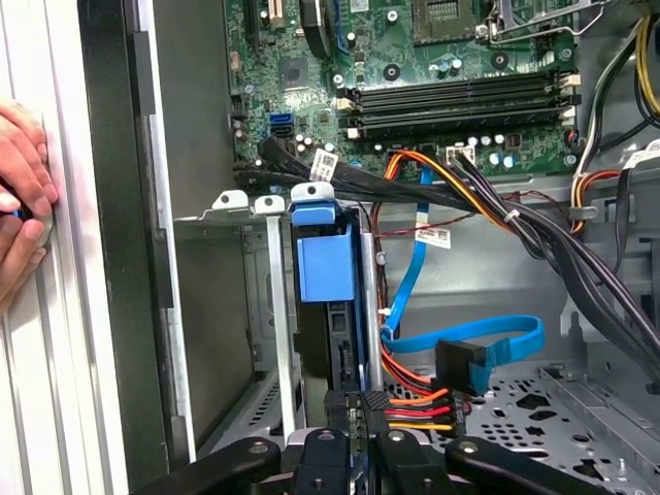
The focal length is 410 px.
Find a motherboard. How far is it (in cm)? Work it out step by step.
Pixel: (361, 79)
Edges: (231, 87), (576, 87)
Size in the image = 576 - 231 = 345 px
Actual size ≈ 24.1 cm
Depth = focal length * actual size / size in the image = 410 * 24.1 / 345 = 28.6 cm
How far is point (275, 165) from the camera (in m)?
0.26
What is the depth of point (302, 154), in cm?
29.9
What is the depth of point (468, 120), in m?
0.27
